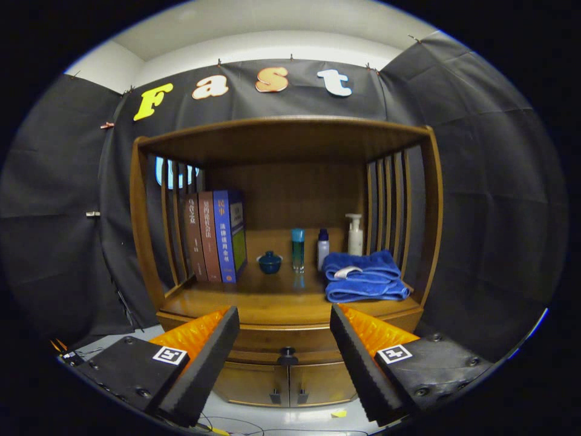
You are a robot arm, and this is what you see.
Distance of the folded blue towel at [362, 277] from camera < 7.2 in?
No

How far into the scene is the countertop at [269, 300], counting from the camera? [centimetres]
44.1 cm.

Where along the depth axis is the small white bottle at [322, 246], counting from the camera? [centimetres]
Around 62.9 cm.

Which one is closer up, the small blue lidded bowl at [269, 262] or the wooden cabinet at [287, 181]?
The small blue lidded bowl, it seems.

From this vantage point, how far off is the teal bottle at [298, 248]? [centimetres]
About 63.9 cm from the camera.

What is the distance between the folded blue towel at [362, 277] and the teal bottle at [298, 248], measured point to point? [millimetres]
It's about 266 mm.

